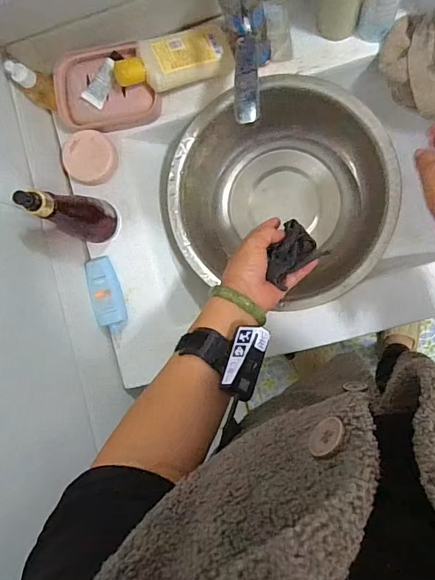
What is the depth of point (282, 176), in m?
0.555
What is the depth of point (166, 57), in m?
0.510
